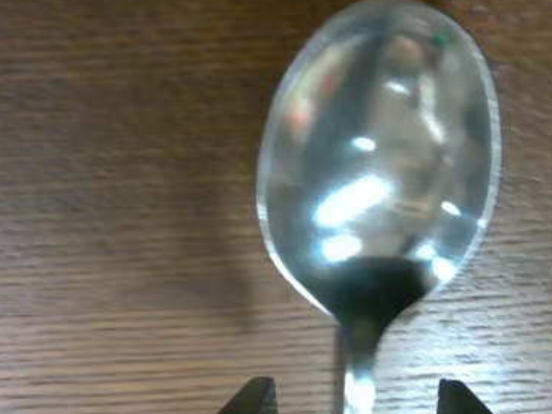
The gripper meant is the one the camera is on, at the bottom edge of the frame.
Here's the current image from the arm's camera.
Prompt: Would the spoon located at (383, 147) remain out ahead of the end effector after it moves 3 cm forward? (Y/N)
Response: N.

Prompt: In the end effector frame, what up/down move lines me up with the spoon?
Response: Up: 4.7 cm.

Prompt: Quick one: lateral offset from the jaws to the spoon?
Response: Right: 0.6 cm.

